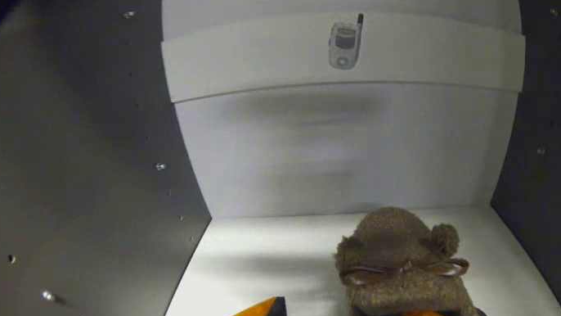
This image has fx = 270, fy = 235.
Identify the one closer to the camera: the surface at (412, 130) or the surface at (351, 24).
The surface at (351, 24)
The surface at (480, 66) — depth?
About 18.1 cm
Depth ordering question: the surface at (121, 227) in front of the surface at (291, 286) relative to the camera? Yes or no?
Yes
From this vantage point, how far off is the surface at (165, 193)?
About 23.2 cm
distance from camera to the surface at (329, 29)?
About 19.7 cm
